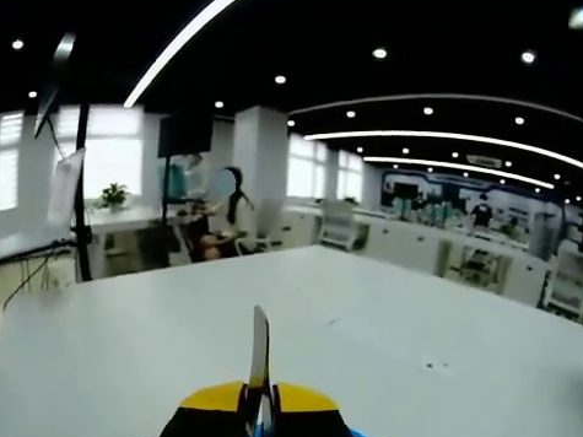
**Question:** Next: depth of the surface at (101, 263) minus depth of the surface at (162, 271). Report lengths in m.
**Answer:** by 0.98 m

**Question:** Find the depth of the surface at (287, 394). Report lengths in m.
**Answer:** 0.08 m or so.

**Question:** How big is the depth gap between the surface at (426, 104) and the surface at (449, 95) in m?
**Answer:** 0.70 m behind.

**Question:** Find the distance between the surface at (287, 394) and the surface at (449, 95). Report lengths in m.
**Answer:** They're about 4.03 m apart.

